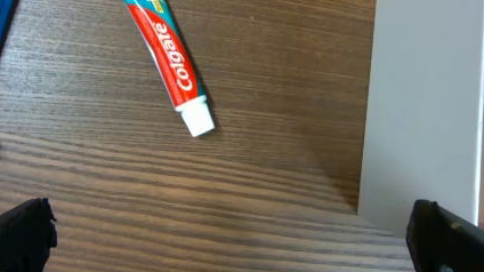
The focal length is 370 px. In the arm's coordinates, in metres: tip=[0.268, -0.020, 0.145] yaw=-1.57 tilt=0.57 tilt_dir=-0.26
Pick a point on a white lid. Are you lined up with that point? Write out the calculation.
White lid: at (194, 113)
Spot straight below the gripper: (192, 157)
Error right in the picture ≈ -0.001 m
Error up in the picture ≈ 0.029 m
Picture right, in the arm's axes = (cos(yaw), sin(yaw)) = (cos(-1.57), sin(-1.57)) = (0.001, -1.000)
Picture up, in the arm's axes = (-sin(yaw), cos(yaw)) = (1.000, 0.001)
Move = error right · picture right + error up · picture up = -0.001 · (0.001, -1.000) + 0.029 · (1.000, 0.001) = (0.029, 0.001) m
Target = tip + move = (0.268, -0.020) + (0.029, 0.001) = (0.297, -0.019) m
Length of the move = √(0.029² + 0.001²) = 0.029 m
Lined up (within 0.02 m)? 0.029 ≥ 0.02, so no
